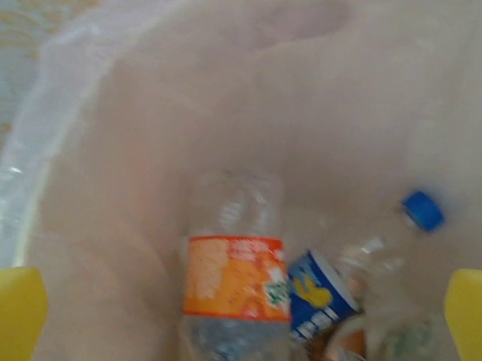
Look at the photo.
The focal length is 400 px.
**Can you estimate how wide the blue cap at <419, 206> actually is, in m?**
0.021

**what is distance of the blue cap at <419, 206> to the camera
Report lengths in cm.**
30.1

